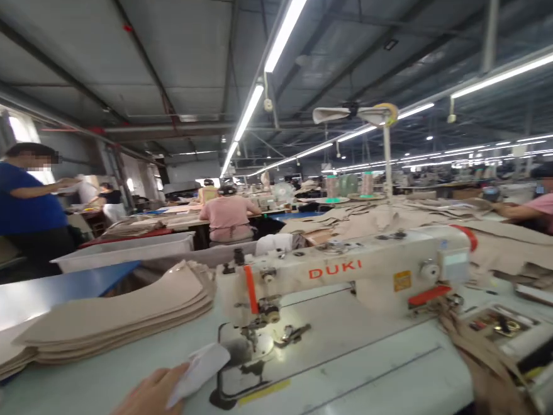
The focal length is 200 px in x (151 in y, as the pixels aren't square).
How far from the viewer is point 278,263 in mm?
358

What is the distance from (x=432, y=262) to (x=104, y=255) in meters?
1.579

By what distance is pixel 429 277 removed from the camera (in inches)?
15.99

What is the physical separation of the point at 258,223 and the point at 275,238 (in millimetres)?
1032

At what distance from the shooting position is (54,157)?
1.855 m

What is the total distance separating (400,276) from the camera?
0.393 meters

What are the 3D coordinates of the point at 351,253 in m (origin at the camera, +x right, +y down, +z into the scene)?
(0.144, 0.117, 0.375)

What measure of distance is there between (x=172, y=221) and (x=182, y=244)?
685 mm

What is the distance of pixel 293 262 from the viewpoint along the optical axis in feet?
1.167

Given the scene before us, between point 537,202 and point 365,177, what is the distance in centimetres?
129.8

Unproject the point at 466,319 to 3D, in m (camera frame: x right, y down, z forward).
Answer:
(0.392, 0.307, 0.379)

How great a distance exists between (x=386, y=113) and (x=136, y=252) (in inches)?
60.32

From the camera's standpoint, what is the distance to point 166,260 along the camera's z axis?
120.4 cm

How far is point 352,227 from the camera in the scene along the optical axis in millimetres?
1095

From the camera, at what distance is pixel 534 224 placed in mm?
1219

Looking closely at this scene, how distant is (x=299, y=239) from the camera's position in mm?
1262

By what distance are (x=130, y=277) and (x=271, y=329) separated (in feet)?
3.104

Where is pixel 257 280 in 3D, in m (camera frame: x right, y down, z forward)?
(-0.029, 0.158, 0.335)
